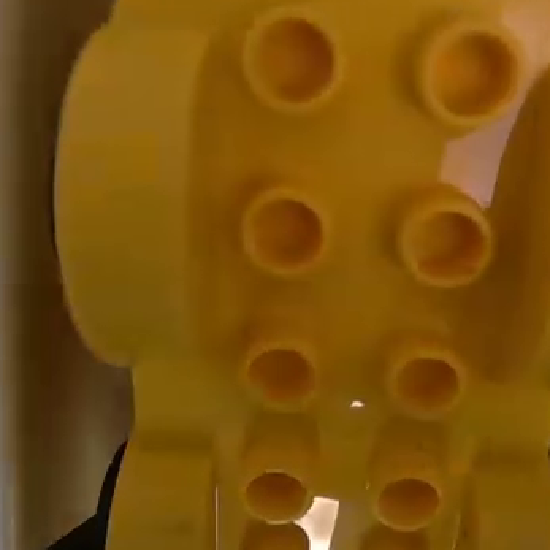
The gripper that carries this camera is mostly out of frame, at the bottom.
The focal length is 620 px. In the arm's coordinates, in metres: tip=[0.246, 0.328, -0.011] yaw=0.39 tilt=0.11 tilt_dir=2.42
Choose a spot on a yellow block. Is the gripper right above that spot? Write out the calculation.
Yellow block: at (360, 336)
Spot straight below the gripper: (333, 539)
Gap right in the image ~ 0.004 m
Gap up in the image ~ 0.039 m
Image right, in the arm's axes = (cos(yaw), sin(yaw)) = (cos(0.39), sin(0.39)) = (0.925, 0.380)
Image up, in the arm's axes = (-sin(yaw), cos(yaw)) = (-0.380, 0.925)
Move = gap right * image right + gap up * image up = 0.004 * (0.925, 0.380) + 0.039 * (-0.380, 0.925) = (-0.011, 0.038) m
New position = tip + move = (0.246, 0.328) + (-0.011, 0.038) = (0.235, 0.366) m
Length of the move = sqrt((-0.011)**2 + 0.038**2) = 0.040 m
Lined up (within 0.02 m)? 0.040 >= 0.02, so no
